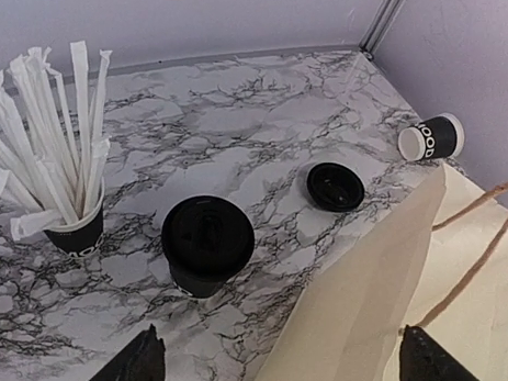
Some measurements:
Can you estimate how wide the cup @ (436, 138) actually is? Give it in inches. 3.0 in
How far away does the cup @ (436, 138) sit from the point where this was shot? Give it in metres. 0.639 m
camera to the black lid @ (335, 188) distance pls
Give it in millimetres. 561 mm
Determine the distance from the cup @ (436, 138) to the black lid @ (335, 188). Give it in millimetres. 232 mm
